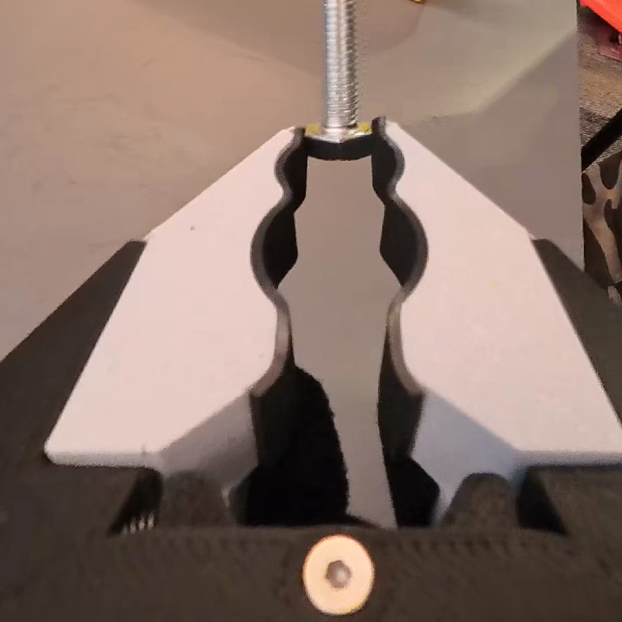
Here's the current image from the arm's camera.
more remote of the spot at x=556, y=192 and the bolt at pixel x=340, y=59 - the spot at x=556, y=192
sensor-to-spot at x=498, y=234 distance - 3.7in
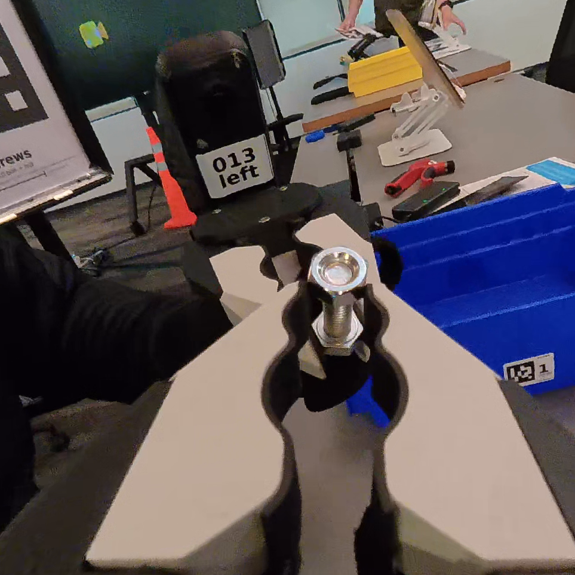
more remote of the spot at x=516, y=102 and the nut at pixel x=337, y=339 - the spot at x=516, y=102
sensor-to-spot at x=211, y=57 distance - 9.5in
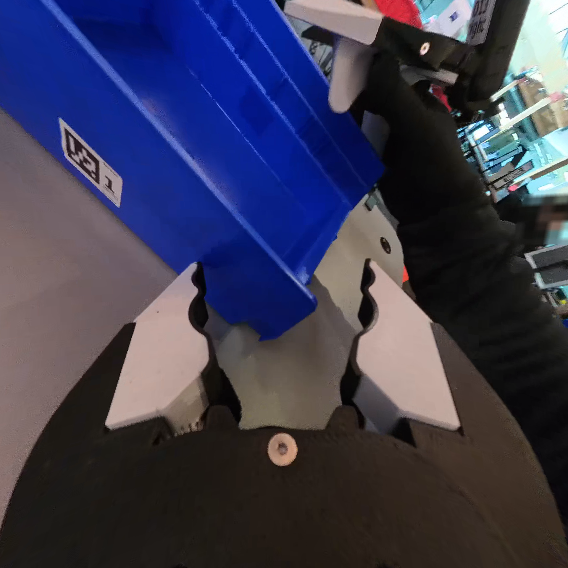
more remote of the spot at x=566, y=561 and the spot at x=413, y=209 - the spot at x=413, y=209
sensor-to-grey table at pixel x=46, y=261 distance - 5.4in
